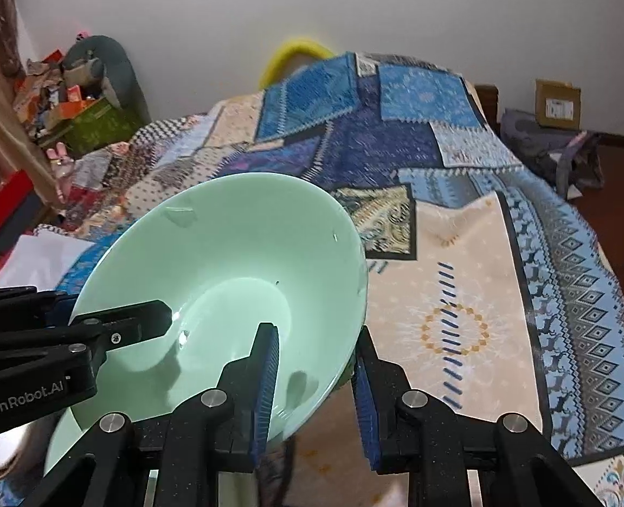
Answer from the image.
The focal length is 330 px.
deeper object, the cardboard box @ (557, 108) vs the surface at (478, 392): The cardboard box @ (557, 108)
estimated 3D distance, the cardboard box @ (557, 108) to the surface at (390, 203): 123.3 cm
larger camera distance the surface at (404, 160) or the surface at (390, 203): The surface at (404, 160)
point-to-point distance the surface at (467, 219)–the surface at (404, 160): 19.4 cm
the surface at (478, 392) distance from the surface at (213, 273): 19.0 cm
